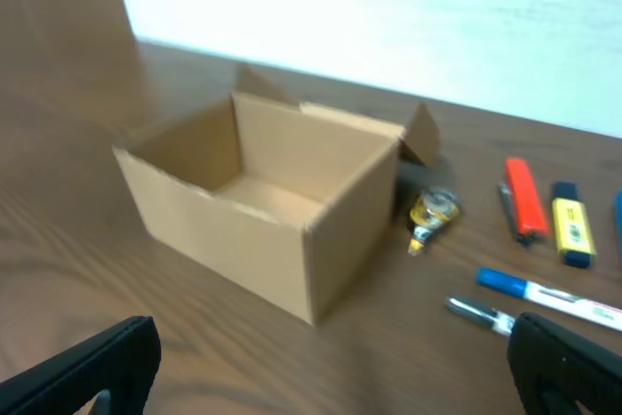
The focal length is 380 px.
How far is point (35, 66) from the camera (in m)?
0.78
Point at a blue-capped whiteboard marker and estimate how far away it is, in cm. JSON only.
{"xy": [577, 306], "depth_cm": 28.1}
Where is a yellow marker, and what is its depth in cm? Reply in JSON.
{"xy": [575, 242], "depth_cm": 33.2}
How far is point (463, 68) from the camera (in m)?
0.58
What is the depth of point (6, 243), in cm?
35.7
